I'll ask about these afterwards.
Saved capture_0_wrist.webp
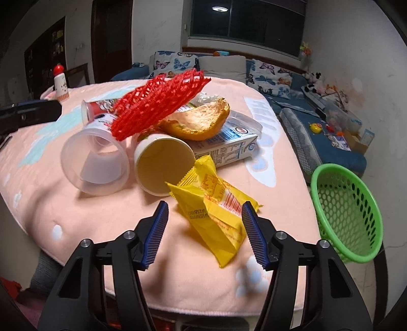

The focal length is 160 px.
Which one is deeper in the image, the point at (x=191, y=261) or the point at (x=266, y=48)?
the point at (x=266, y=48)
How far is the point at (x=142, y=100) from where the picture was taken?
0.139 m
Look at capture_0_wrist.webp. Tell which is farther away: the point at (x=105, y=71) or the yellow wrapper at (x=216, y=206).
the point at (x=105, y=71)
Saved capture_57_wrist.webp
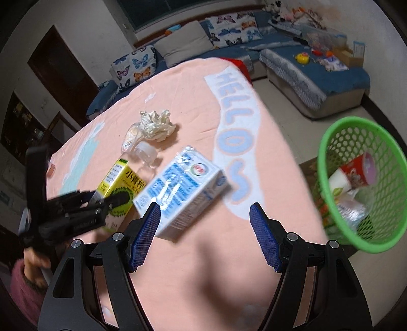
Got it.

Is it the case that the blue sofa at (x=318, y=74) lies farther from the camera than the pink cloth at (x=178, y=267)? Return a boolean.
true
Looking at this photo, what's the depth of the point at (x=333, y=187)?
0.249 m
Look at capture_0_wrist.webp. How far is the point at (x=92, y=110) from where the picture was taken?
0.197 m
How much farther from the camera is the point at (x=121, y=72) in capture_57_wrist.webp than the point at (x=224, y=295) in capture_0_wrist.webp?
1.350 m
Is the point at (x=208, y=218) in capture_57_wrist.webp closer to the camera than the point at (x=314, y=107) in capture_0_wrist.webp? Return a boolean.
true
